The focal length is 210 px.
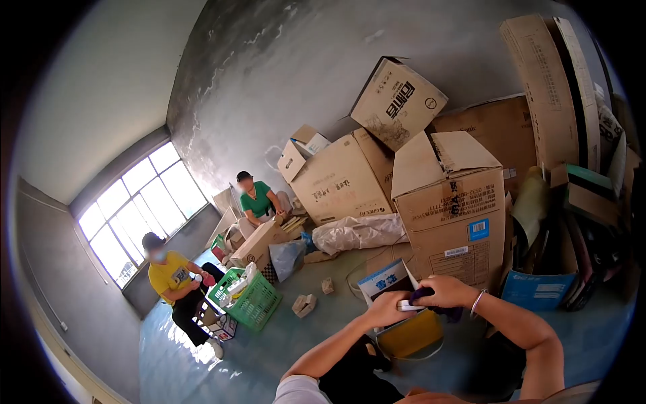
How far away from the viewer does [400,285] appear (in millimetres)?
800

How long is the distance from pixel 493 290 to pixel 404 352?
404 mm

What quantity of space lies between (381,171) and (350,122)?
25.36 inches

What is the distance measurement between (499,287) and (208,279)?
5.823 feet

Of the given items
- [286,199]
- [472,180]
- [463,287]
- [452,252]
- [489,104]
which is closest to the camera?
[463,287]

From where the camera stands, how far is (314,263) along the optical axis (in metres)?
1.56

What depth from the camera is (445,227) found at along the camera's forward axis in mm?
500

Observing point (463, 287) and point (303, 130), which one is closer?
point (463, 287)

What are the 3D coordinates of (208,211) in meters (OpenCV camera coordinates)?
(-3.082, -0.082, 4.539)

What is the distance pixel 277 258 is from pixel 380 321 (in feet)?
4.12

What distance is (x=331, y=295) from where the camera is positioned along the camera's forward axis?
117.8 centimetres

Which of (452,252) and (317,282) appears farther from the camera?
(317,282)

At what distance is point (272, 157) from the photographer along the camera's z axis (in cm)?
231.8

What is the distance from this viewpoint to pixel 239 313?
1093 mm

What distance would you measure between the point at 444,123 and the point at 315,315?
1.37m

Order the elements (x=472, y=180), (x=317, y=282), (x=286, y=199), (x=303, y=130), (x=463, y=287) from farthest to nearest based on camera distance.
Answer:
(x=286, y=199), (x=303, y=130), (x=317, y=282), (x=472, y=180), (x=463, y=287)

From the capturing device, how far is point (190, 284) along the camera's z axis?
120.1 cm

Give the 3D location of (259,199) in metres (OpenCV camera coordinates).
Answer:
(-0.799, -0.170, 2.219)

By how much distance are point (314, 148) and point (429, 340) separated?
1.43 m

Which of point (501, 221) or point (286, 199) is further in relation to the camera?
point (286, 199)

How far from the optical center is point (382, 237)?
1219mm

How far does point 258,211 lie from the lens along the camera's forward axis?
7.225 ft

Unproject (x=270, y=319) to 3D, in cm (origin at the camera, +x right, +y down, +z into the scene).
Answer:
(-41.0, 69.6, 121.4)
